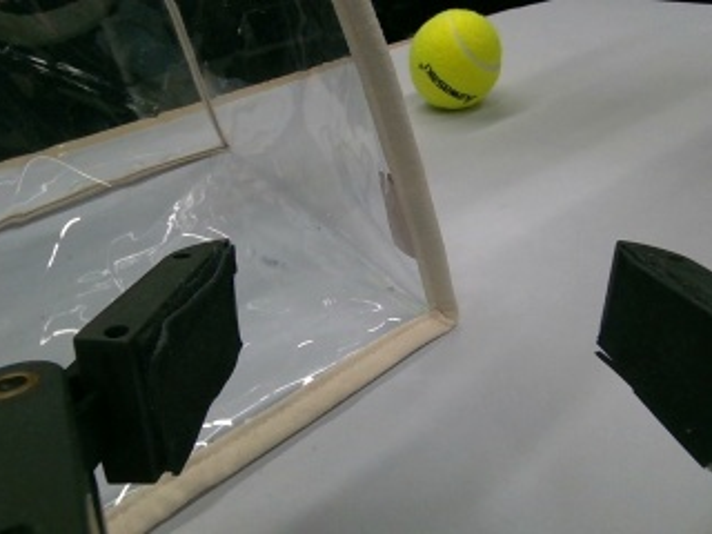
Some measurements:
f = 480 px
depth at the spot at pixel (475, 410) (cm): 15.7
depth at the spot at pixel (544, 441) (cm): 14.5
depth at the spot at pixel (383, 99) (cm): 14.2
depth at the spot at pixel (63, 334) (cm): 21.9
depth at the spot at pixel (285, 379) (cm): 18.1
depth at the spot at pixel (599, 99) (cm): 34.6
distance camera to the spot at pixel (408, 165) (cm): 15.5
